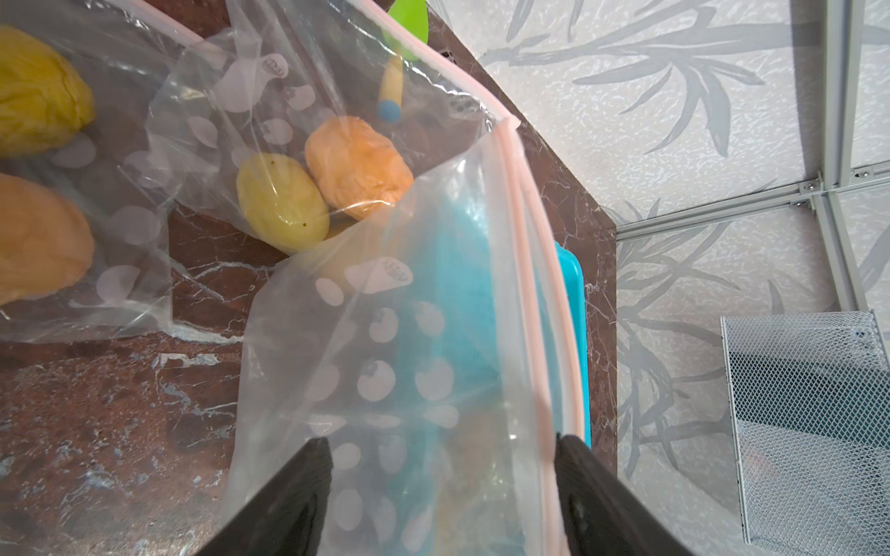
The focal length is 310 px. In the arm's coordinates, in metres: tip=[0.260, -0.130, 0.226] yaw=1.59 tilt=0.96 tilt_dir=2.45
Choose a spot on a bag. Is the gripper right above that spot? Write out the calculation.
Bag: pixel (122, 54)
Going straight down, the gripper lands at: (261, 388)
Error right in the picture ≈ -0.108 m
Error up in the picture ≈ 0.217 m
Picture right, in the arm's axes = (cos(yaw), sin(yaw)) = (cos(1.59), sin(1.59)) = (-0.019, 1.000)
Picture up, in the arm's axes = (-sin(yaw), cos(yaw)) = (-1.000, -0.019)
Move = error right × picture right + error up × picture up = -0.108 × (-0.019, 1.000) + 0.217 × (-1.000, -0.019) = (-0.215, -0.112) m
New position = tip + move = (0.260, -0.130) + (-0.215, -0.112) = (0.045, -0.242) m
Length of the move = √((-0.215)² + (-0.112)²) = 0.242 m
Lined up (within 0.02 m)? 0.242 ≥ 0.02, so no
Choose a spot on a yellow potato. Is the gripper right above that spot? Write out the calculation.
Yellow potato: pixel (279, 198)
Going straight down, the gripper lands at: (261, 388)
Error right in the picture ≈ -0.018 m (measured parallel to the ground, though from here the point appears right of the landing spot)
Error up in the picture ≈ 0.118 m
Picture right, in the arm's axes = (cos(yaw), sin(yaw)) = (cos(1.59), sin(1.59)) = (-0.019, 1.000)
Picture up, in the arm's axes = (-sin(yaw), cos(yaw)) = (-1.000, -0.019)
Move = error right × picture right + error up × picture up = -0.018 × (-0.019, 1.000) + 0.118 × (-1.000, -0.019) = (-0.118, -0.020) m
New position = tip + move = (0.260, -0.130) + (-0.118, -0.020) = (0.142, -0.150) m
Length of the move = √((-0.118)² + (-0.020)²) = 0.120 m
Lined up (within 0.02 m)? 0.120 ≥ 0.02, so no
